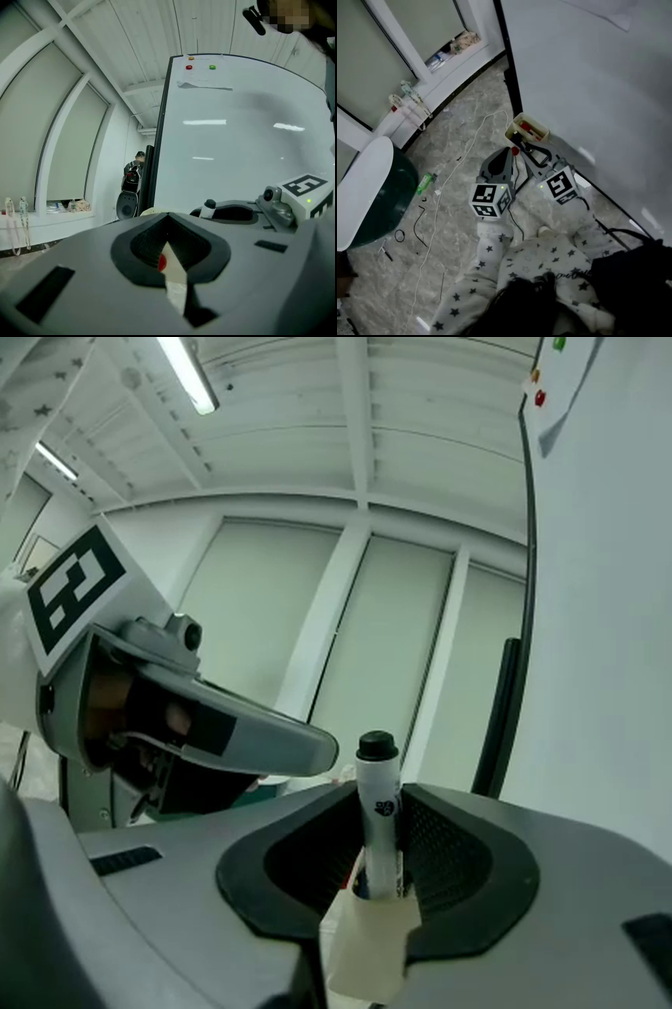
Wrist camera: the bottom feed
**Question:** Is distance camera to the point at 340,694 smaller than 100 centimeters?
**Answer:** no

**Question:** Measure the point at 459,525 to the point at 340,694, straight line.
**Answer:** ~177 centimeters

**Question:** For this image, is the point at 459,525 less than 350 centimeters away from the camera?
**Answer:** yes

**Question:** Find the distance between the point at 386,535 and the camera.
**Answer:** ~189 centimeters

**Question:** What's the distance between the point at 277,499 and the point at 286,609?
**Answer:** ~117 centimeters

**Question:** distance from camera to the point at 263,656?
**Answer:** ~201 centimeters

